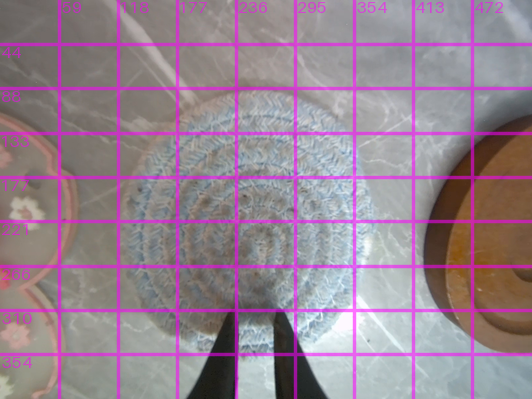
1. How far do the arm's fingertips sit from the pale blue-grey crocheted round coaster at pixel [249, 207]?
roughly 0.047 m
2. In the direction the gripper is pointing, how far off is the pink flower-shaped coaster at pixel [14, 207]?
roughly 0.013 m
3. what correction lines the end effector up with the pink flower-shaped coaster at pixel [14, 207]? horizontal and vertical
left: 0.090 m and up: 0.046 m
